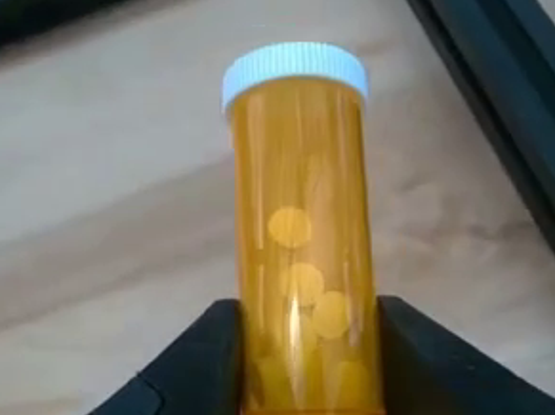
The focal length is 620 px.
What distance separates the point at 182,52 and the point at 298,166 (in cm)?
9.8

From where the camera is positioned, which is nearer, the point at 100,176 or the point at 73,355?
the point at 73,355

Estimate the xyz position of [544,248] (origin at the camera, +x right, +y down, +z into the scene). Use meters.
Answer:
(0.062, 0.010, 0.146)

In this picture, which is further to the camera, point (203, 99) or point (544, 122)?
point (203, 99)

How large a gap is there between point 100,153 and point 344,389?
4.34 inches

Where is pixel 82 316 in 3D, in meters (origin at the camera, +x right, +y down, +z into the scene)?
(-0.050, 0.028, 0.154)

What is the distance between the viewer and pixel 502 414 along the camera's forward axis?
6.7 cm

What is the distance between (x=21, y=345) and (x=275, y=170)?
0.300 feet

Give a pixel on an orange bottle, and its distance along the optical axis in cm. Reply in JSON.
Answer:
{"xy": [302, 237], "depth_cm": 10.0}

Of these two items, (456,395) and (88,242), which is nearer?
(456,395)

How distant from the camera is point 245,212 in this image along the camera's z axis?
107 millimetres

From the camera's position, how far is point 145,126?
0.177m

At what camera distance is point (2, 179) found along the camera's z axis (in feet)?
0.577

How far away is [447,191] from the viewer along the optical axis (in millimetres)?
155

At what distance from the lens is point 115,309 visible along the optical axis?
154 millimetres

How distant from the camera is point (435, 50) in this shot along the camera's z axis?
174 millimetres

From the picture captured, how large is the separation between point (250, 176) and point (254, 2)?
102 millimetres

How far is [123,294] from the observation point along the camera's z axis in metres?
0.155
